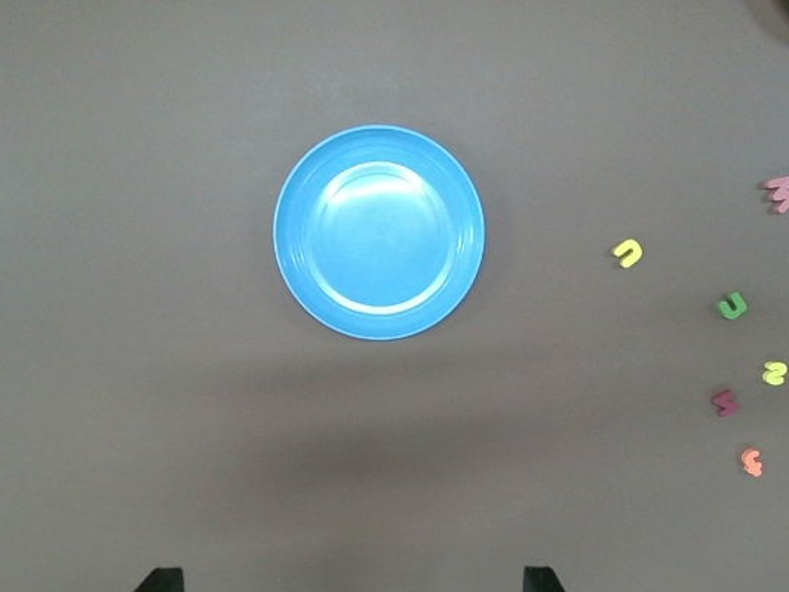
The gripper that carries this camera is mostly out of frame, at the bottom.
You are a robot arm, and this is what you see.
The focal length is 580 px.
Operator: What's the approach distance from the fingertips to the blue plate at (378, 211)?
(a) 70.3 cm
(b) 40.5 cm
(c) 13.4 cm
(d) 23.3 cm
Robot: (b)
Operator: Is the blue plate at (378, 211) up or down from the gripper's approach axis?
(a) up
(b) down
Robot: (a)
